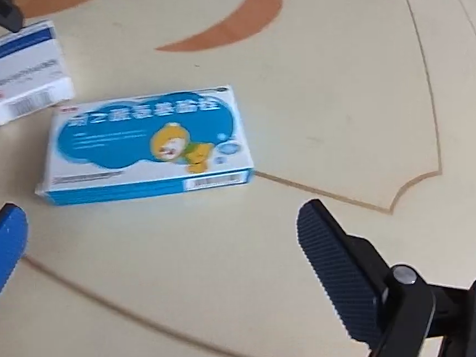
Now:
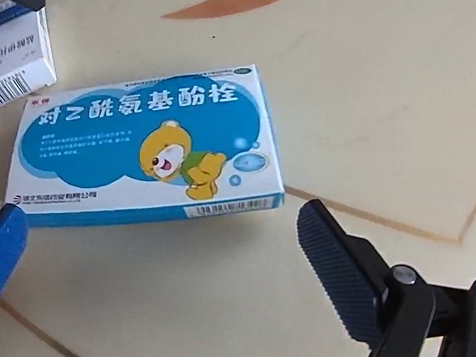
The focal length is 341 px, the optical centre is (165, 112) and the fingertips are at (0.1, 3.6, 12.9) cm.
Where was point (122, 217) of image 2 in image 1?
[138, 189]
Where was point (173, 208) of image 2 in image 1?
[177, 180]
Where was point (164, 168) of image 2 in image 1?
[170, 153]
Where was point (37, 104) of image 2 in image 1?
[67, 111]
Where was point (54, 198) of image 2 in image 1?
[88, 177]
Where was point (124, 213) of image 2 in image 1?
[141, 185]
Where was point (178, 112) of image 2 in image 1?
[177, 116]
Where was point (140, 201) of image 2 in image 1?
[153, 176]
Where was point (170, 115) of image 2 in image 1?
[172, 118]
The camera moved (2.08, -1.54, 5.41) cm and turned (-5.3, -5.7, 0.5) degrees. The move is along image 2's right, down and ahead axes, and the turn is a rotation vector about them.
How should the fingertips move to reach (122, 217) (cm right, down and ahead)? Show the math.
In image 1: (138, 189)
Lens distortion: small
Without the rotation = (138, 189) rotated by (5.3, 5.7, -0.5) degrees = (173, 156)
Disparity in y = 156 − 217 = -61 px
Pixels from centre = 156 − 112 = 44 px
Depth = (focal length × move down − pixels from centre × move ahead) ÷ disparity = (341 × (-1.54) − 44 × 5.41) ÷ (-61) = (-525.14 − 238.04) ÷ (-61) = -763.18 ÷ (-61) = 12.5 cm
Right of the camera ≈ -1.7 cm
Down from the camera ≈ 4.0 cm
From the fingertips = (right, down, depth) − fingertips = (-1.7, 4.0, 12.5) − (0.1, 3.6, 12.9) = (-1.8, 0.4, -0.4) cm
If I closed now, would that point be between the fingertips? yes
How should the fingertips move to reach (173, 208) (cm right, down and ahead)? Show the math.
In image 1: (177, 180)
Lens distortion: small
Without the rotation = (177, 180) rotated by (5.3, 5.7, -0.5) degrees = (211, 148)
Disparity in y = 148 − 208 = -60 px
Pixels from centre = 148 − 112 = 36 px
Depth = (focal length × move down − pixels from centre × move ahead) ÷ disparity = (341 × (-1.54) − 36 × 5.41) ÷ (-60) = (-525.14 − 194.76) ÷ (-60) = -719.9 ÷ (-60) = 12.0 cm
Right of the camera = (x − centre x) × depth ÷ focal length = (173 − 165) × 12.0 ÷ 341 = 0.3 cm
Down from the camera = (y − centre y) × depth ÷ focal length = (208 − 112) × 12.0 ÷ 341 = 3.4 cm
From the fingertips = (right, down, depth) − fingertips = (0.3, 3.4, 12.0) − (0.1, 3.6, 12.9) = (0.2, -0.2, -0.9) cm
If I closed now, would that point be between the fingertips? yes
